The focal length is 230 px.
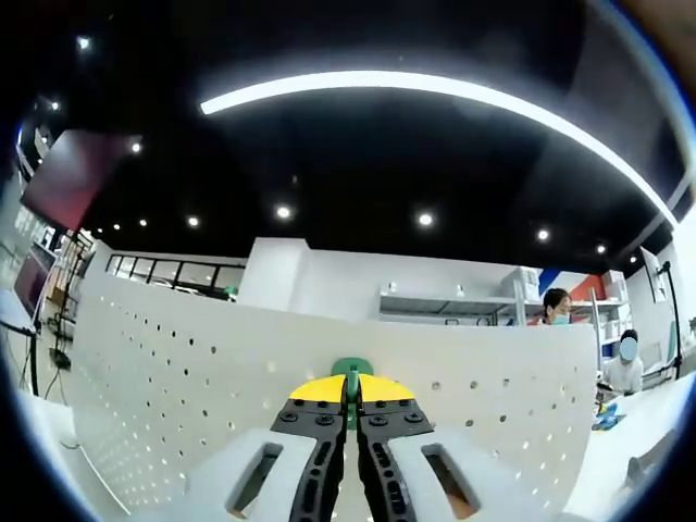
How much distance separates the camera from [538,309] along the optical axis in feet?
6.492

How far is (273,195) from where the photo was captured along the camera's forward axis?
2.653m

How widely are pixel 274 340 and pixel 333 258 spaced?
112.68 inches

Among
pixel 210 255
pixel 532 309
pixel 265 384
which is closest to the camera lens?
pixel 265 384

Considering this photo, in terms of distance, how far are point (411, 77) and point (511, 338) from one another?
4.842 ft

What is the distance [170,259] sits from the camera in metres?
3.859

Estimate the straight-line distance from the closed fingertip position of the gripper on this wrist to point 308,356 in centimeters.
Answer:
3.9

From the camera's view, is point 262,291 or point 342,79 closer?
point 342,79

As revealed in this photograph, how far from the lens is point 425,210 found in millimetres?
2498

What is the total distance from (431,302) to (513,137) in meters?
1.856

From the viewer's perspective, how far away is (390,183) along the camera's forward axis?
230.5cm

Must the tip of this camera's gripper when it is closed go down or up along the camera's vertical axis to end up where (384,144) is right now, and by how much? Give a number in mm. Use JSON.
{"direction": "up", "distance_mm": 1242}

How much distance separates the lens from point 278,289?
100.55 inches

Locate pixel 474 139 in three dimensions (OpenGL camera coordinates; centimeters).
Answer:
(114.1, 119.8, -166.1)

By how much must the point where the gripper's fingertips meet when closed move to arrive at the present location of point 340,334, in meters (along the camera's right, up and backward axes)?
(-0.018, 0.014, -0.013)

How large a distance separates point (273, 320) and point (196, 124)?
285.2cm

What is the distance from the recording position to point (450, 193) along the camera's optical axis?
2239mm

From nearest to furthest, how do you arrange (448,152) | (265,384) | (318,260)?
(265,384), (448,152), (318,260)

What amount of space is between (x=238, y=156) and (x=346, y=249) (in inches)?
75.00

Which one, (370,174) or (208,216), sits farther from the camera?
(208,216)

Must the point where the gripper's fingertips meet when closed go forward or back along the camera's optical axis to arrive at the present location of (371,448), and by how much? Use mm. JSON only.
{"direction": "back", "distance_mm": 72}

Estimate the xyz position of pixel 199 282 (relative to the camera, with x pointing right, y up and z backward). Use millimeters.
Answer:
(-2759, -238, -3531)

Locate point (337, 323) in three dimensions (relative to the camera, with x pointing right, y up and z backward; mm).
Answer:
(-9, -35, -144)

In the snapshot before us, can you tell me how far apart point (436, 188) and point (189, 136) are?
9.619ft

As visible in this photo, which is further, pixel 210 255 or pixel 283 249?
pixel 210 255

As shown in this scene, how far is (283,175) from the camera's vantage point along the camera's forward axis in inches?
94.70

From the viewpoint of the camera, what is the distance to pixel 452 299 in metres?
2.049
